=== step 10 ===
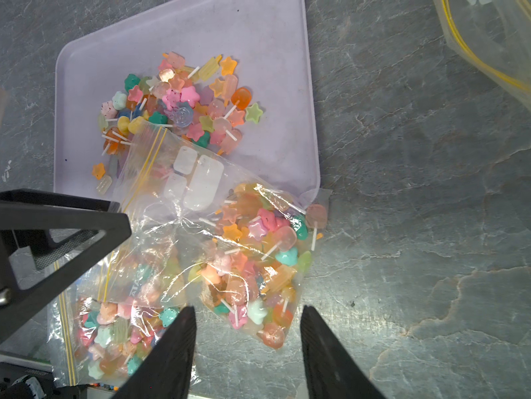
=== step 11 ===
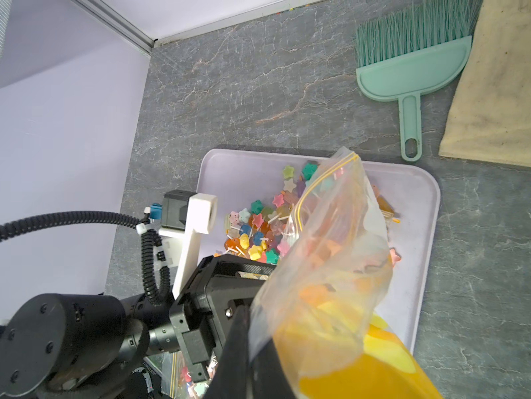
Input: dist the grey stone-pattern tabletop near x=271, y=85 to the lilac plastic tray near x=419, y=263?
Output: 13.2 inches
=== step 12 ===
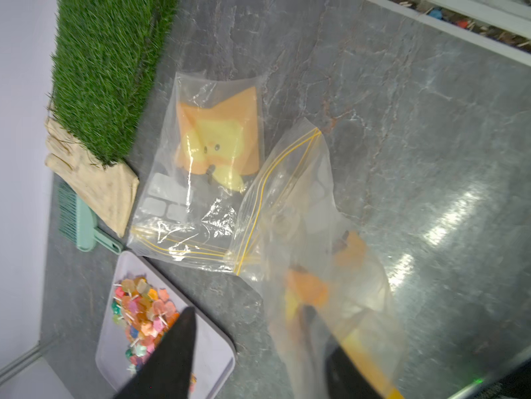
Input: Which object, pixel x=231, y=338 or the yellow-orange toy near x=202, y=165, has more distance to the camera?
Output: pixel x=231, y=338
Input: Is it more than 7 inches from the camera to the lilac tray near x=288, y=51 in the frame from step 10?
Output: yep
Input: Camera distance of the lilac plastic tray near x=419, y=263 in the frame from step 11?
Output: 11.2 inches
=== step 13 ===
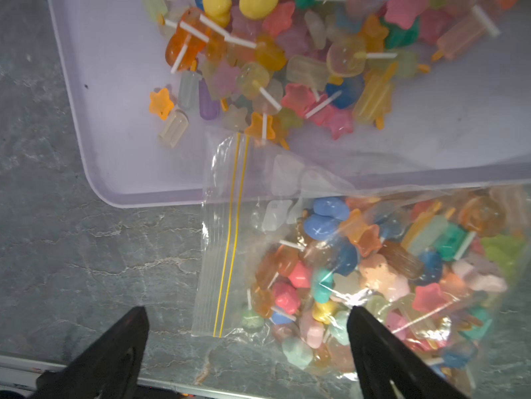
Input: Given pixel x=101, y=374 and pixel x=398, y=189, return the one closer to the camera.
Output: pixel x=101, y=374
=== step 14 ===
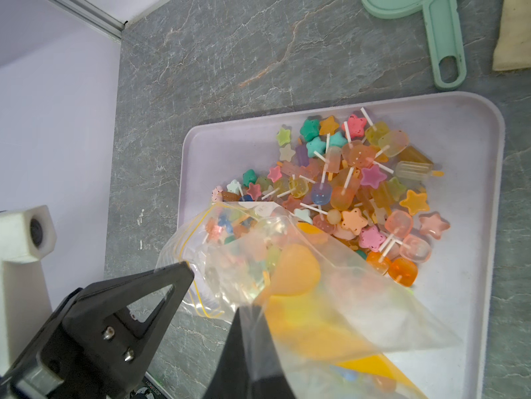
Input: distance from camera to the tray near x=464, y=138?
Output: 8.1 inches
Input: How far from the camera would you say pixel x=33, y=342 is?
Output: 4.7 inches
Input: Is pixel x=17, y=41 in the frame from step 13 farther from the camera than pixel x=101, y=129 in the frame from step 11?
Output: nope
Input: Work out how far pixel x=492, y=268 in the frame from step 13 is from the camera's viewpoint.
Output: 6.7 inches
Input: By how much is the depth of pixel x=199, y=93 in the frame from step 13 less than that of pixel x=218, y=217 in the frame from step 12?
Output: 5.4 inches
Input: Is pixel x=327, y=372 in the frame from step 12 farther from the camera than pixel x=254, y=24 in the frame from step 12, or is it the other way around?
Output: pixel x=254, y=24 in the frame from step 12
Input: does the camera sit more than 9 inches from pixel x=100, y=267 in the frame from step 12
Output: yep
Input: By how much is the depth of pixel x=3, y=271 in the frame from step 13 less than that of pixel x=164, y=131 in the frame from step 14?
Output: 7.0 inches
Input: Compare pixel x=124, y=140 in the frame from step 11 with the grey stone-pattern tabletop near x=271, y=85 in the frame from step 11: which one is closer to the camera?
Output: the grey stone-pattern tabletop near x=271, y=85 in the frame from step 11
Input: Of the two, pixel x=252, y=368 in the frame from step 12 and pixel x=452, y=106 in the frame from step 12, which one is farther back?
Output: pixel x=252, y=368 in the frame from step 12
